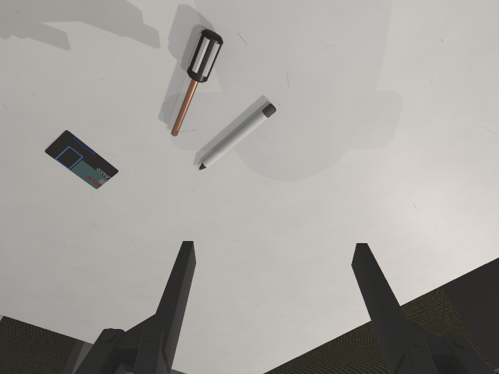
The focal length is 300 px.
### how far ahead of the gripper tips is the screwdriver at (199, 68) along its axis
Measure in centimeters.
Estimated 24.0 centimeters.

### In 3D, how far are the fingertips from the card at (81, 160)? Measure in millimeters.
About 382 millimeters straight-line.

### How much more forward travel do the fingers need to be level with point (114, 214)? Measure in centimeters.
Something like 28.0 centimeters.

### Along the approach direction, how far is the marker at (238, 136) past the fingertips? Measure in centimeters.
26.5 centimeters forward.

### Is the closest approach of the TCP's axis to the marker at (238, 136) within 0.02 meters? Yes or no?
No

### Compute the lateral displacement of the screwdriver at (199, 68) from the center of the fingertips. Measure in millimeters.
Best guess: 73 millimeters left.

